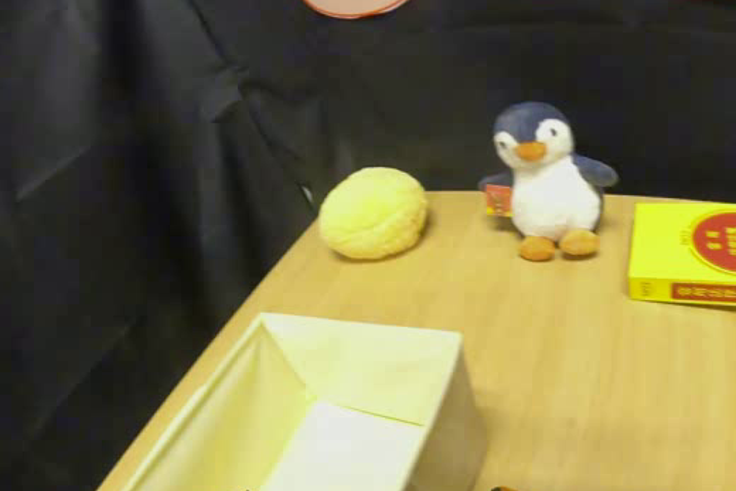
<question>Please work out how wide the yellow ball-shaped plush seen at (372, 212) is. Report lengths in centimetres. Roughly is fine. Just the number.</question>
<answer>16</answer>
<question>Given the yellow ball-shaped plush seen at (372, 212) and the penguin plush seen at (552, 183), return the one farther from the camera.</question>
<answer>yellow ball-shaped plush</answer>
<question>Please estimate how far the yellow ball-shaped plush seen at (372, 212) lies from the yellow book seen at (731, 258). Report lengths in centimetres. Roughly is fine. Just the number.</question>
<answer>47</answer>
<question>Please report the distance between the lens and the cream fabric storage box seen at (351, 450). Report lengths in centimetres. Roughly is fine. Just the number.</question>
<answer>45</answer>
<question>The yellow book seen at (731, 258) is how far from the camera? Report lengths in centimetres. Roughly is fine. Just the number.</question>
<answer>40</answer>
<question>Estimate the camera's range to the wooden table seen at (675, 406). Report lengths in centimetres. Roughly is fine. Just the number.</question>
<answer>37</answer>
